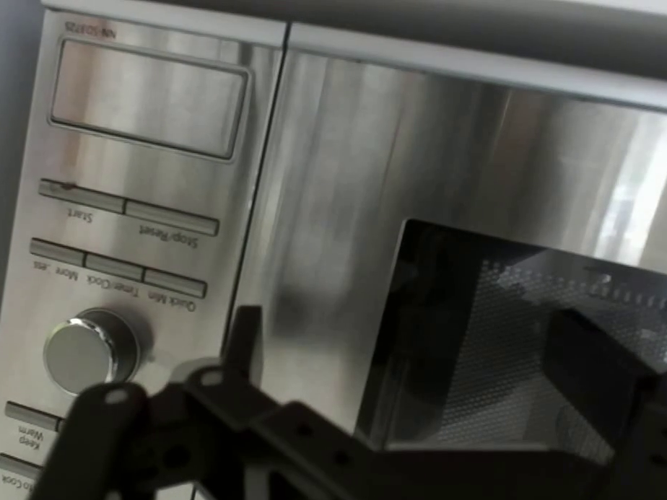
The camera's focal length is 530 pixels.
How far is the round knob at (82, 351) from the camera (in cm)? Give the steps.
Actual size ≈ 3.0 cm
Edges: (45, 362), (134, 337)
Apparent size = √((134 − 45)² + (362 − 337)²) = 92 px
Distance = focal length × actual size / apparent size = 530 × 3.0 / 92 = 17.3 cm
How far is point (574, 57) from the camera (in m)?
0.172
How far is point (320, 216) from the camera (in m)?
0.174
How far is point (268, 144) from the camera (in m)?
0.174
